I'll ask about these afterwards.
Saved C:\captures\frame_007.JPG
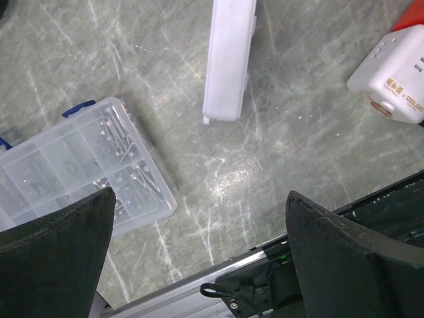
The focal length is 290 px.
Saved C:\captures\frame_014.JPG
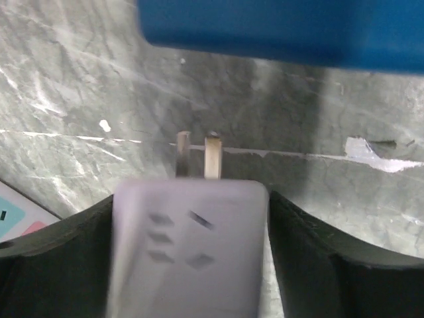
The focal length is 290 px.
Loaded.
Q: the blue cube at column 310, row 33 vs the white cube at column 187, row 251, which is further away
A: The white cube
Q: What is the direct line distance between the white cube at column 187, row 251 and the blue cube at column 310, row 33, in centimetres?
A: About 8.8 cm
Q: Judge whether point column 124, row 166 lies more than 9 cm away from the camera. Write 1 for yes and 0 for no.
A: 1
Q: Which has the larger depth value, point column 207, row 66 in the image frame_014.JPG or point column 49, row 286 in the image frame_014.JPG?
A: Point column 207, row 66 in the image frame_014.JPG
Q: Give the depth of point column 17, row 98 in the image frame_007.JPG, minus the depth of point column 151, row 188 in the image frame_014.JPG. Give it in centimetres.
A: 21.0 cm
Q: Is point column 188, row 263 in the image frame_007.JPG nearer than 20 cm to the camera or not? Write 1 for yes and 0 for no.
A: 0
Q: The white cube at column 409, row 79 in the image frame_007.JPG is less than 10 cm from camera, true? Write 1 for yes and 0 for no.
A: 0
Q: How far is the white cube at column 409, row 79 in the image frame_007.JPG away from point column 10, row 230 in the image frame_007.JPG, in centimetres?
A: About 26.7 cm
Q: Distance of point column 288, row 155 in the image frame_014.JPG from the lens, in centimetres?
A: About 13.5 cm
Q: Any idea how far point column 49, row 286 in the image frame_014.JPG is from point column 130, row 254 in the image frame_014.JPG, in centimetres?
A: About 3.9 cm
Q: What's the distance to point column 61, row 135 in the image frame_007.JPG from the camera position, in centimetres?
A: About 28.5 cm
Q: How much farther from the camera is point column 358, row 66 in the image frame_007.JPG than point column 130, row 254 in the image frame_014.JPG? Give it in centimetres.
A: 16.7 cm
